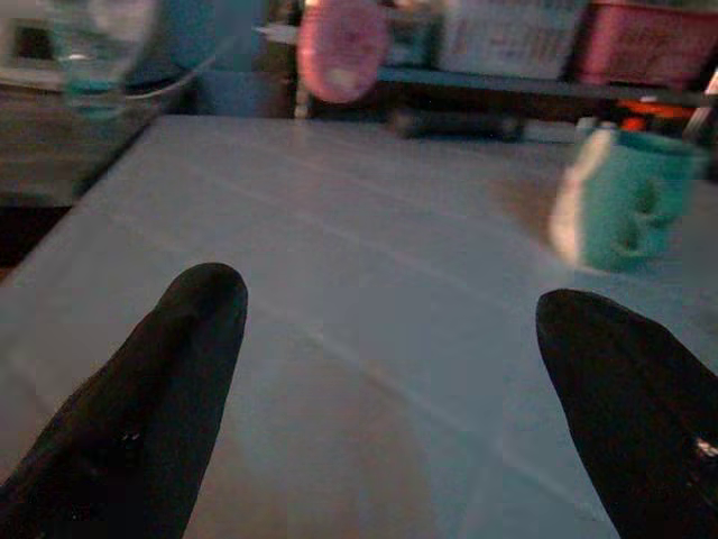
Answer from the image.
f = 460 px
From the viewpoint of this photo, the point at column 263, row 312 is 24.2 cm away.
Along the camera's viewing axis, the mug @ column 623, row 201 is 29.5 cm out.
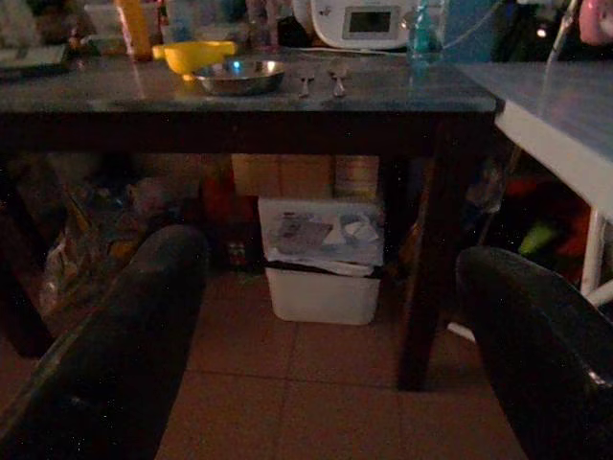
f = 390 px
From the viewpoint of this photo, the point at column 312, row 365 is 100.5 cm away.
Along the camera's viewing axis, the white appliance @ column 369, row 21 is 85.1 cm out.
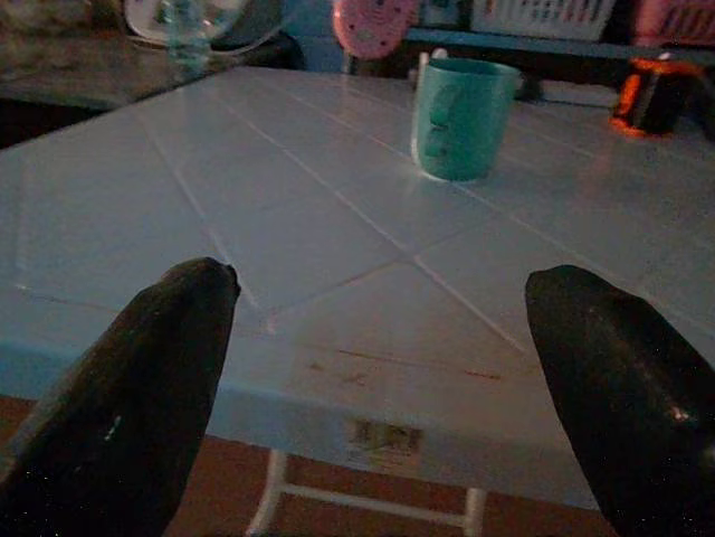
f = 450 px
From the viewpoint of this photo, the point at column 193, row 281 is 8.3 cm away.
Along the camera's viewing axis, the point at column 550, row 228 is 33.3 cm out.
